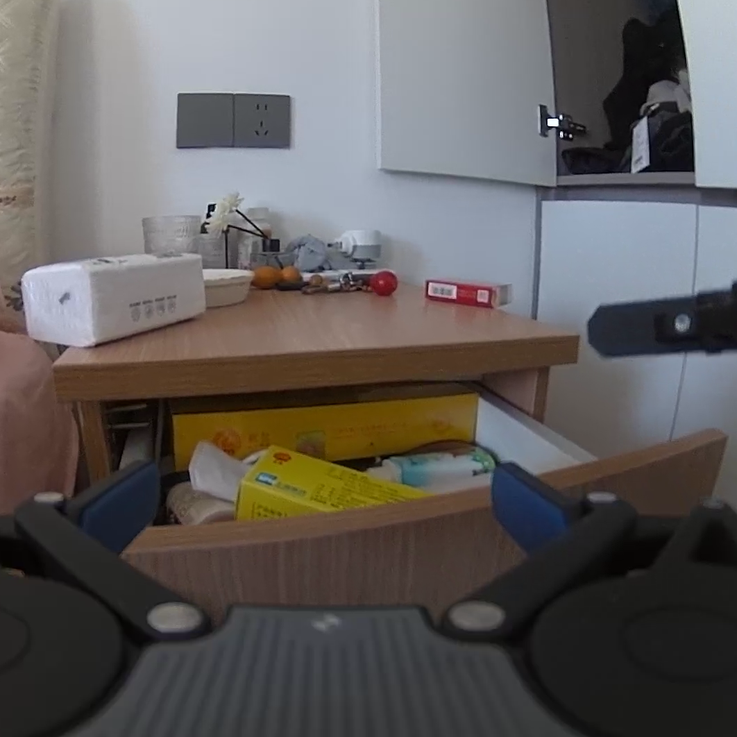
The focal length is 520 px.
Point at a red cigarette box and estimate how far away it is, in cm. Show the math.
Position in the image: (467, 293)
Endpoints: (424, 291), (509, 297)
Span in the image = √((509 - 424)² + (297 - 291)²) = 85 px
True span ≈ 9.6 cm
Distance from the camera = focal length · true span / span in the image = 520 · 9.6 / 85 = 58.7 cm
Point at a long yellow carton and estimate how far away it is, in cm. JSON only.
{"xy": [328, 423], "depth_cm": 41.4}
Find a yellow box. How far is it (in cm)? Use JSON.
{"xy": [321, 489], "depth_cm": 31.0}
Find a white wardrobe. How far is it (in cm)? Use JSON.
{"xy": [647, 274], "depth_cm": 66.0}
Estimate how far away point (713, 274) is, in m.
0.54
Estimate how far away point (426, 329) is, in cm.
41.1
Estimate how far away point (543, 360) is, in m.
0.39
